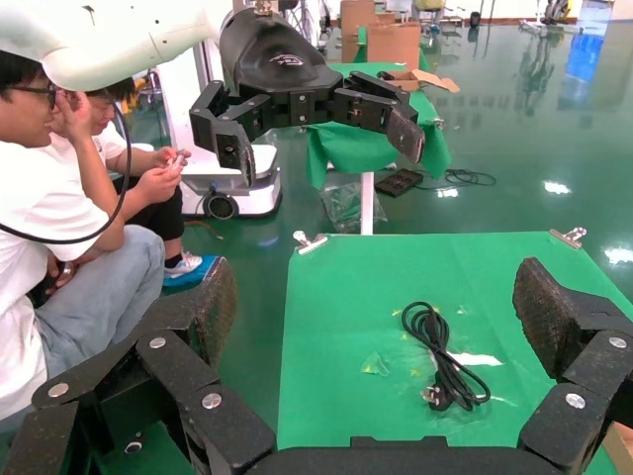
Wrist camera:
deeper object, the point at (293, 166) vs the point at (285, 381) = The point at (293, 166).
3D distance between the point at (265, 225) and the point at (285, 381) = 204.1 centimeters.
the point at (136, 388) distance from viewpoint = 9.5 centimeters.
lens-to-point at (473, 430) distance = 53.6 centimeters.
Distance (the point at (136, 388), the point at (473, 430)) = 54.6 centimeters.
